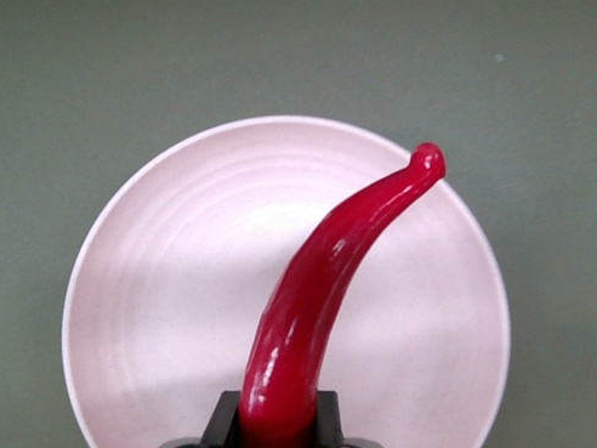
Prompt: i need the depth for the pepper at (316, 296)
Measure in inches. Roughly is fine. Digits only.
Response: 5

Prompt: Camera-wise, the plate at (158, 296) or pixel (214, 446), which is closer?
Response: pixel (214, 446)

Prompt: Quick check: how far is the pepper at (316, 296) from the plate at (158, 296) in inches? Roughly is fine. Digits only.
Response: 4

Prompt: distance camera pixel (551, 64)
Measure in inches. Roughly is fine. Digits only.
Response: 9

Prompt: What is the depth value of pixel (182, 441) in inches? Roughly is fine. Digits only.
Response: 5

